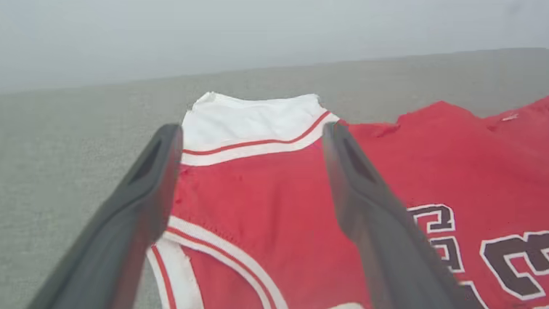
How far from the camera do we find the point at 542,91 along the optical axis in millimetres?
453

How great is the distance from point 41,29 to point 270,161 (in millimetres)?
465

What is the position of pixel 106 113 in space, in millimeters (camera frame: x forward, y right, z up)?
(387, -186, 45)

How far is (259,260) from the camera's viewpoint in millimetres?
248

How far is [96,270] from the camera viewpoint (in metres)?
0.066

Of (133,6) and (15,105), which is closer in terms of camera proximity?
(15,105)

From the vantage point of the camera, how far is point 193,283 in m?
0.237

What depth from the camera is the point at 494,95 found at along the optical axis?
43.8cm

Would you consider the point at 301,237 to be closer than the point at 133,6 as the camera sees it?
Yes

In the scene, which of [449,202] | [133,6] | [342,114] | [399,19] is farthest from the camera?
[399,19]

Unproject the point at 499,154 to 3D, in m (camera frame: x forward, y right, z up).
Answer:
(0.331, 0.206, 0.000)

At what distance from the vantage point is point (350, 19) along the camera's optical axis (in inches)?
25.61

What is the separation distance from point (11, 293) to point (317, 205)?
0.212 m

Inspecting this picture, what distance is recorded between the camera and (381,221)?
74 millimetres

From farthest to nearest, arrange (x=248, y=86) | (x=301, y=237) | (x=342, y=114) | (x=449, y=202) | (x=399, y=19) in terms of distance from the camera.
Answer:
(x=399, y=19)
(x=248, y=86)
(x=342, y=114)
(x=449, y=202)
(x=301, y=237)

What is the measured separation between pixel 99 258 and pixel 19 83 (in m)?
0.652

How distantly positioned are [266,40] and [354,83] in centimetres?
24.0

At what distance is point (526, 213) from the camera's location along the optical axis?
28.9cm

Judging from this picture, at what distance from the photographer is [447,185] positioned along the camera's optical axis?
0.307 m

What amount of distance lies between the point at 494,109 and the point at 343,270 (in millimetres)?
296

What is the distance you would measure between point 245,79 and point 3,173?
278 mm

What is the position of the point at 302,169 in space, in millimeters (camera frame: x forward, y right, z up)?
(313, 24, -11)

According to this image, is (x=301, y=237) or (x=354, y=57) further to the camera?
(x=354, y=57)
